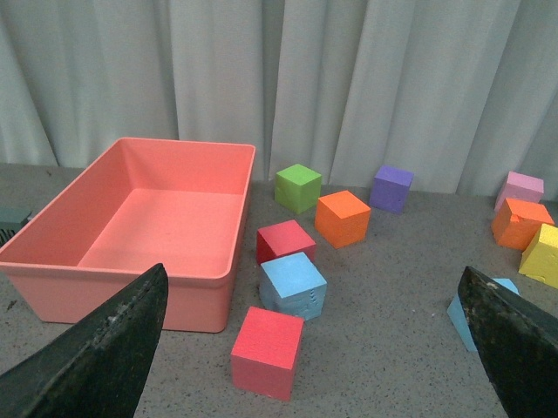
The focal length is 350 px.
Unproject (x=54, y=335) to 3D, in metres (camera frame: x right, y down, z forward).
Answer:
(-0.255, 0.139, 0.393)

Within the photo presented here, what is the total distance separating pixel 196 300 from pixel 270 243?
13.1 cm

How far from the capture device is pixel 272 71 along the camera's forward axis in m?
0.621

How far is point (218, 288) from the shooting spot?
0.355 meters

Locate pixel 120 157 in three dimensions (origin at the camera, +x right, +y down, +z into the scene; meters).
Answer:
(-0.279, -0.101, 0.613)

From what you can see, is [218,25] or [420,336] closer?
[420,336]

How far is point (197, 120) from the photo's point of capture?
66.6 cm

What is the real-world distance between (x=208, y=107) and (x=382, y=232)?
1.275ft

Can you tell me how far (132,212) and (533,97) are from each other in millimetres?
730

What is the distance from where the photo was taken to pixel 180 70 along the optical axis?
2.015 feet

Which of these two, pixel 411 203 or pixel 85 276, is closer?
pixel 85 276

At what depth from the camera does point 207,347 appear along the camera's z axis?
39.2 cm

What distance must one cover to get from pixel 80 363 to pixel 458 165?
0.747 metres

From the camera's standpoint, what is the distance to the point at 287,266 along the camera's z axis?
425mm

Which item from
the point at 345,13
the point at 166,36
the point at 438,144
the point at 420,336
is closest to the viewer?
the point at 420,336

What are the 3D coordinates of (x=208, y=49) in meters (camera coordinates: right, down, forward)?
(-0.119, -0.283, 0.593)

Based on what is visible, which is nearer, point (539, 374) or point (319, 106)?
point (539, 374)

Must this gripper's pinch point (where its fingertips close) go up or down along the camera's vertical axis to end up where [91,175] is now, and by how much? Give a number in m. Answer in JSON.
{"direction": "up", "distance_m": 0.077}

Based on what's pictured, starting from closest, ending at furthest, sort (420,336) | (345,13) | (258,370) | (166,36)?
(258,370)
(420,336)
(345,13)
(166,36)

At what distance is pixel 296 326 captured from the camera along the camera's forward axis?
352 millimetres

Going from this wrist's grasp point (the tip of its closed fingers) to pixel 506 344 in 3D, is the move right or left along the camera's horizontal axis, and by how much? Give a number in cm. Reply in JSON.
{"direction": "right", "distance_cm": 4.3}

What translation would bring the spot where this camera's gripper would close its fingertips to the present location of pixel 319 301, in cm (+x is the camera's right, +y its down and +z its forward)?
(3.9, 8.8, 31.9)

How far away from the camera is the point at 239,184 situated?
655mm

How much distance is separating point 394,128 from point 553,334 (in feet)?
2.110

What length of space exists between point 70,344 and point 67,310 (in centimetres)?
38.7

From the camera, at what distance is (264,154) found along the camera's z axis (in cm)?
70.0

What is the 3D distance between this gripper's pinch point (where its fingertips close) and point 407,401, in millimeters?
328
